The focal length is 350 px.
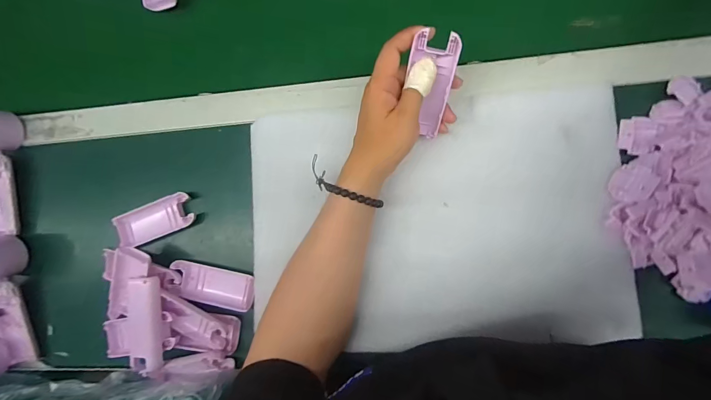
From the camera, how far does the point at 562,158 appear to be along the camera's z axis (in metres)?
0.362

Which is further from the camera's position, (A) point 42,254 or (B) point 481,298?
(A) point 42,254

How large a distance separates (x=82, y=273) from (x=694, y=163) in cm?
72.4

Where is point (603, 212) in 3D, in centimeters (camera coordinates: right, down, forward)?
(24.6, 1.3, 35.1)

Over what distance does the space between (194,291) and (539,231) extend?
403 millimetres

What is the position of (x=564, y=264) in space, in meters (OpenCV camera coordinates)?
(0.216, 0.066, 0.363)

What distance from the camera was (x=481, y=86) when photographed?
39.1 centimetres

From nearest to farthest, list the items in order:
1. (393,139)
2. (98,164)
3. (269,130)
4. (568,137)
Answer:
(393,139) → (568,137) → (269,130) → (98,164)

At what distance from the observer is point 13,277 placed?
1.524 feet

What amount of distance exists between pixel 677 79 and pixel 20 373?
84.5 cm

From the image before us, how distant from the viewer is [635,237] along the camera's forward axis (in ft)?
1.102

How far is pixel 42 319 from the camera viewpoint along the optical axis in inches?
18.48

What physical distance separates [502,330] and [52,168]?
595 millimetres

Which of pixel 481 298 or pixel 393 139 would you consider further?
pixel 481 298

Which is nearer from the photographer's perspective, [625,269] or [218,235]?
[625,269]

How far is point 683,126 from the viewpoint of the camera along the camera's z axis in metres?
0.352

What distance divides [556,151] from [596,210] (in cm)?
7.0

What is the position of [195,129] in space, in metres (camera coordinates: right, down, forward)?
(-0.203, -0.090, 0.448)

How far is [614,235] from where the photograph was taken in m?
0.350

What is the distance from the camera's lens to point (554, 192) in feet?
1.193

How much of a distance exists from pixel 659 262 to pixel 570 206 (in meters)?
0.102

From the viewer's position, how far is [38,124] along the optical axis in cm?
48.0

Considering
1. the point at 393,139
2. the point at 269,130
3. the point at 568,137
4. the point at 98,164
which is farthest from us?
the point at 98,164
